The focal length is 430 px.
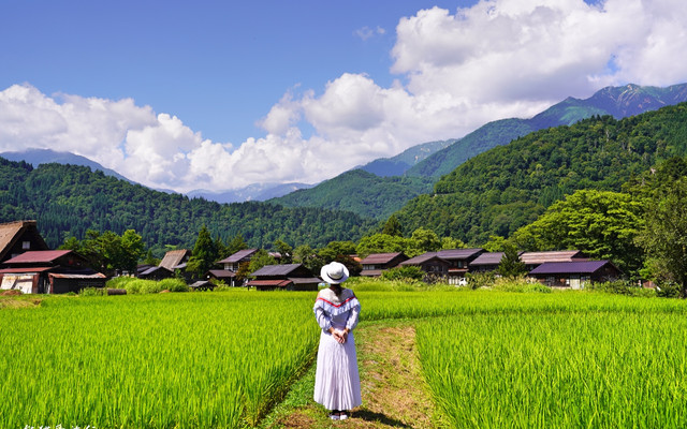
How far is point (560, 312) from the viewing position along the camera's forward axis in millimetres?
19719

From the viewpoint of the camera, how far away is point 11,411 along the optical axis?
14.6ft

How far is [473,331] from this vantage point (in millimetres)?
11109

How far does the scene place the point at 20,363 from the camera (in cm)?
729

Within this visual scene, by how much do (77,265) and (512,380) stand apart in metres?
45.6

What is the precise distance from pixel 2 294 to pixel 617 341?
134 feet

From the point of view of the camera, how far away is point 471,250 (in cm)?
7106

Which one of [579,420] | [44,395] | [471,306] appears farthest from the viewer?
[471,306]

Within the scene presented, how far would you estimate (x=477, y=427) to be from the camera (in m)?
4.35

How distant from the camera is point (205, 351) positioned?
26.9 ft

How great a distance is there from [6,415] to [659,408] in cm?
663

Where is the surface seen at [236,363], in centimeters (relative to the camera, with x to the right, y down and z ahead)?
(-173, 240, 699)

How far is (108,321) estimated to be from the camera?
13711mm

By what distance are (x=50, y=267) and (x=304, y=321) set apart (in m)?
35.3

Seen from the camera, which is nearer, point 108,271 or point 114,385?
point 114,385

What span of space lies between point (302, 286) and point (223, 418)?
4523cm

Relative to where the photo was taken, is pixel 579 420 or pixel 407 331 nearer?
pixel 579 420

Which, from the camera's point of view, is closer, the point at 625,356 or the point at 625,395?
the point at 625,395

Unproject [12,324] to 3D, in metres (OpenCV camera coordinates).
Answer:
(-10.11, 3.36, 13.21)

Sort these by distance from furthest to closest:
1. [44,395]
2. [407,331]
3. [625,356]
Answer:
[407,331] > [625,356] > [44,395]

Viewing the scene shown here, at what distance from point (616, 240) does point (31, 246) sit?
223ft

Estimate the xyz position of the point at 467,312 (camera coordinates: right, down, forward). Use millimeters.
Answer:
(5570, 4412, 19438)

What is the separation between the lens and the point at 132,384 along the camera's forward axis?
5.42 metres
